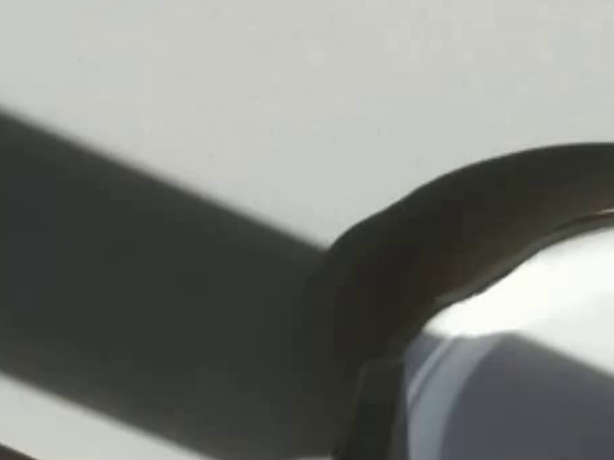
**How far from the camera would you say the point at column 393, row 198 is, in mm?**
308 mm

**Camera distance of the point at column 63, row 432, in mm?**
388 mm

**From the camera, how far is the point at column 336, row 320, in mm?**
334 mm

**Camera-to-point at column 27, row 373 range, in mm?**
380 mm

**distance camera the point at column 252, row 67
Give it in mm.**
303 mm

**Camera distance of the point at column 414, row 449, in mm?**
343 mm

